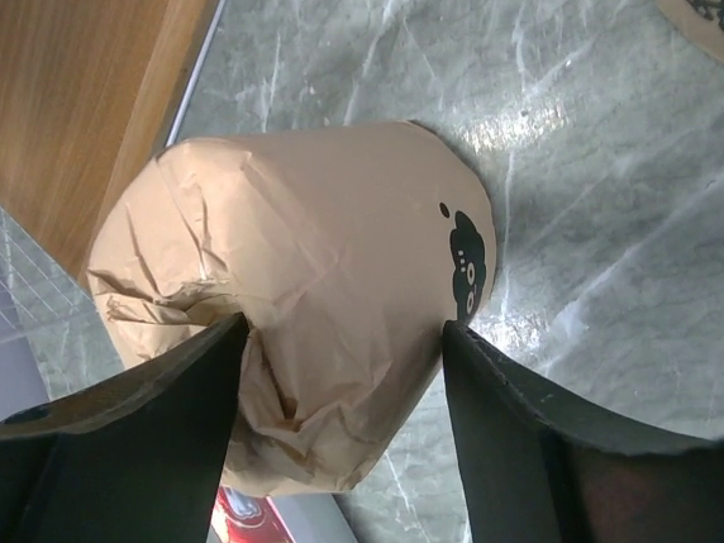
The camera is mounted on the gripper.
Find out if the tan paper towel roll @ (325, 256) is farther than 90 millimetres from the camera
Yes.
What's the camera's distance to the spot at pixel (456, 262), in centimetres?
Depth: 16.0 centimetres.
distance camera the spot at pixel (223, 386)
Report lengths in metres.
Close to 0.124 metres.
